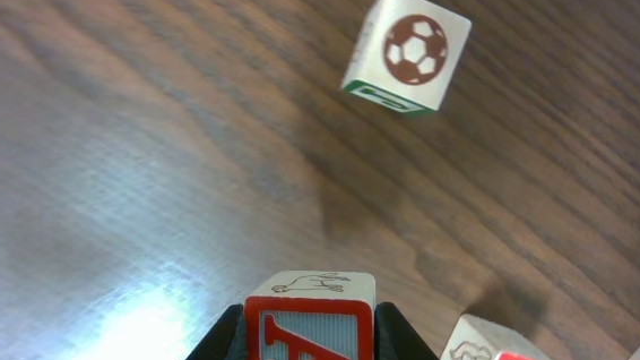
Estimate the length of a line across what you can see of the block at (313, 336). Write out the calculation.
Actual span ~ 2.7 cm
Edges: (247, 336), (372, 336)
Apparent span = 372 - 247 = 125 px
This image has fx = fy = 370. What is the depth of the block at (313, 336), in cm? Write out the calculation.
Depth = focal length * actual span / apparent span = 370 * 2.7 / 125 = 8.0 cm
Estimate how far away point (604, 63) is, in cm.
15.3
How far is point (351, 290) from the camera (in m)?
0.088
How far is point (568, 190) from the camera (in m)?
0.160
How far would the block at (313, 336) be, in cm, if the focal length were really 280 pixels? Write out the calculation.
Depth = focal length * actual span / apparent span = 280 * 2.7 / 125 = 6.0 cm
